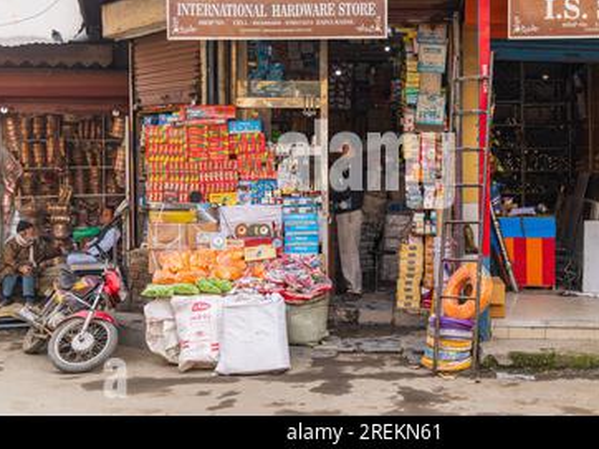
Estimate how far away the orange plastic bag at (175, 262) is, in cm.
870.3
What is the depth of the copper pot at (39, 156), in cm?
1212.5
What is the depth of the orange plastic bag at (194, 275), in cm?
839.5
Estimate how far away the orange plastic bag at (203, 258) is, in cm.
885.9
